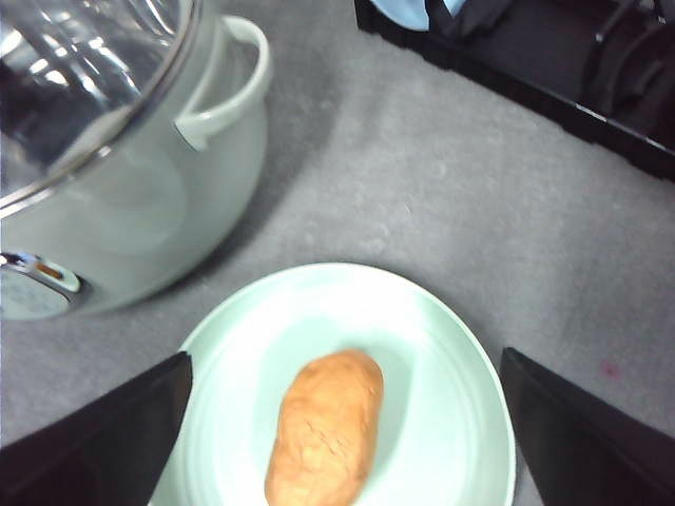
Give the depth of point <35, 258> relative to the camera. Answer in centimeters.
Point <35, 258> sits about 23.9 centimeters away.
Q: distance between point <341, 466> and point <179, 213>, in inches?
That's roughly 6.2 inches.
